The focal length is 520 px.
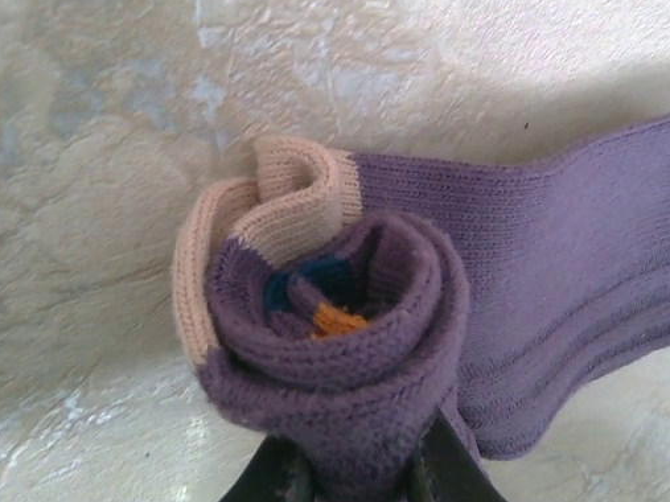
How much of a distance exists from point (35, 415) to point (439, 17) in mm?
111

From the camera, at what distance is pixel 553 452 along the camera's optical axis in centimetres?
19.0

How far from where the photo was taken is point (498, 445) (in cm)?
13.9

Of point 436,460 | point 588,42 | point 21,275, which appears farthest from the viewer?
point 588,42

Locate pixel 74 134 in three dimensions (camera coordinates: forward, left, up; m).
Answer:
(0.083, 0.042, 0.019)

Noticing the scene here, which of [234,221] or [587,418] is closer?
[234,221]

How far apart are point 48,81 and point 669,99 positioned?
159mm

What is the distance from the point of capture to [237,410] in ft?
0.236

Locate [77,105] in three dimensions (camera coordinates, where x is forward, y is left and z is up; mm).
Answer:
(82, 41, 23)

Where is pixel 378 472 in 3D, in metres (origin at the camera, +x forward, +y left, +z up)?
(0.071, -0.006, -0.030)

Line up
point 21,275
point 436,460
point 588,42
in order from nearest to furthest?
point 436,460
point 21,275
point 588,42

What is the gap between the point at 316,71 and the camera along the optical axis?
0.318 ft

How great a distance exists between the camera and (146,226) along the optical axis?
94 millimetres

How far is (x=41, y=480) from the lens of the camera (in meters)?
0.104

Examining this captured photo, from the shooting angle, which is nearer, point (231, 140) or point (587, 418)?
point (231, 140)

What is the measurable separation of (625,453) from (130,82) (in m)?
0.236

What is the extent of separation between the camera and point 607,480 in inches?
8.62

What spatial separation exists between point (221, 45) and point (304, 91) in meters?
0.018

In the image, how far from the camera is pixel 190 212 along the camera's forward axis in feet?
0.316

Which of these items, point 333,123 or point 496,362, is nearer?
point 333,123

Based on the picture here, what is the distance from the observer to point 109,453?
0.109 metres

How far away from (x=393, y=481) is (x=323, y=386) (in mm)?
17
